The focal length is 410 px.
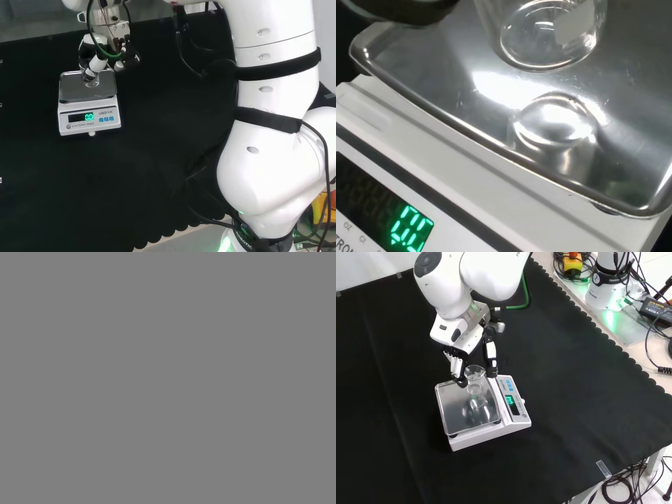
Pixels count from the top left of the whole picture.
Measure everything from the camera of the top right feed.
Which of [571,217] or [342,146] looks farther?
[342,146]

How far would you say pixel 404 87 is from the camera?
21.1 cm

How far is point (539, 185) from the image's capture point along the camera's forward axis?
18.6 centimetres

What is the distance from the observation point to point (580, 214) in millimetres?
175

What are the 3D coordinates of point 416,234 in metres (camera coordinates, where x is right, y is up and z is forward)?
(-0.041, -0.052, 0.195)

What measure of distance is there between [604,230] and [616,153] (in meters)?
0.033

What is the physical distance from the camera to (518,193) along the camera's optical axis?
0.608 feet

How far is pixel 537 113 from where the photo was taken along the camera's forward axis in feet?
0.634

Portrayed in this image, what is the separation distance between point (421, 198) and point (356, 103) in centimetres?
7.5

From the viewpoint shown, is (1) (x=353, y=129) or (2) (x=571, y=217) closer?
(2) (x=571, y=217)

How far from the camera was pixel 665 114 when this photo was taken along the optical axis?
18.3 centimetres

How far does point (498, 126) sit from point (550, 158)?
0.030 meters

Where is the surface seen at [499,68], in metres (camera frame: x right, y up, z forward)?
(-0.002, 0.030, 0.215)

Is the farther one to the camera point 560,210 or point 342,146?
point 342,146

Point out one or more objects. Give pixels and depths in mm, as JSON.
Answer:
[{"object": "green display", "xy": [412, 228], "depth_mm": 197}, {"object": "pan", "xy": [654, 103], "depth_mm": 187}]

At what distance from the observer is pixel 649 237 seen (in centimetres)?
16.9

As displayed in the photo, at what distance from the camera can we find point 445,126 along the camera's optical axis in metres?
0.214

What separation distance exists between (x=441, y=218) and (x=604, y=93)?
0.097m
